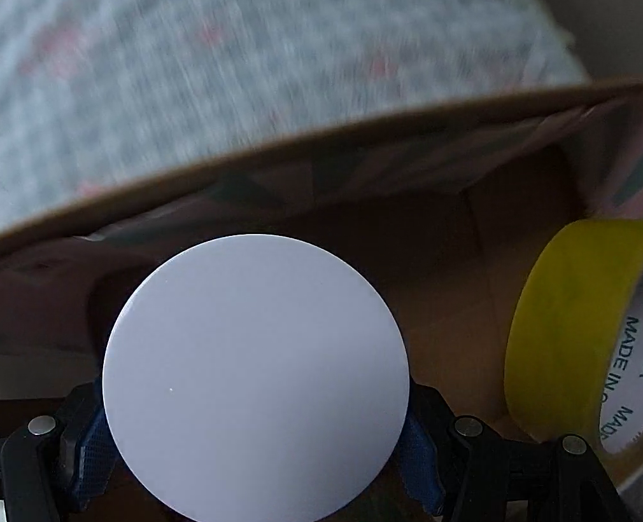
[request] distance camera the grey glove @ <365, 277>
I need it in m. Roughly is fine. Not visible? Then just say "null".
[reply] null
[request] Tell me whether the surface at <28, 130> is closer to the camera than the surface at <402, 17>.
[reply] yes
